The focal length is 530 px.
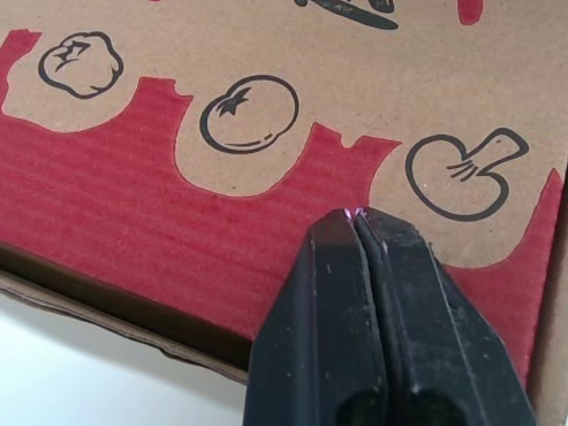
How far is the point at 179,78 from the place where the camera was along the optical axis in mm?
126

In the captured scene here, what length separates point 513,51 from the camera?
11.5 cm

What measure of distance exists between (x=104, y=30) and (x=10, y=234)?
5.8 cm

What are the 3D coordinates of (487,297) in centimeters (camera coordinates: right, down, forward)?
(3.6, 1.5, 9.3)

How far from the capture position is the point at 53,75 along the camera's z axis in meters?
0.13

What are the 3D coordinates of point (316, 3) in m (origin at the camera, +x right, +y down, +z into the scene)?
(0.008, -0.053, 0.131)

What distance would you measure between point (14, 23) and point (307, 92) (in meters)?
0.09

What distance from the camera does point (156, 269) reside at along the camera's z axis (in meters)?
0.10

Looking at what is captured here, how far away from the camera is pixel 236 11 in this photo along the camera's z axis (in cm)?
13.3

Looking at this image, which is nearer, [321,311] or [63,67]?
[321,311]

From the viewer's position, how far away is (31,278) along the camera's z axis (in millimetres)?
124

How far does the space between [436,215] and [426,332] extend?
0.140 ft

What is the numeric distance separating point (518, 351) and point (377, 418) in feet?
0.14

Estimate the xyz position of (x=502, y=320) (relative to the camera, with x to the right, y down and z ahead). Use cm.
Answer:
(3.8, 1.9, 9.1)

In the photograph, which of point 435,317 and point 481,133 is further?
point 481,133

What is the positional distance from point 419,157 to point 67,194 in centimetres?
7.5

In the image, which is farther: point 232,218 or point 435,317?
point 232,218

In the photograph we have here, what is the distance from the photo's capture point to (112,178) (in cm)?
11.5

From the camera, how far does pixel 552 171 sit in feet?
0.34

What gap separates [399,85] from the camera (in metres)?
0.12

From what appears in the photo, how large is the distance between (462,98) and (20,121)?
0.10 metres
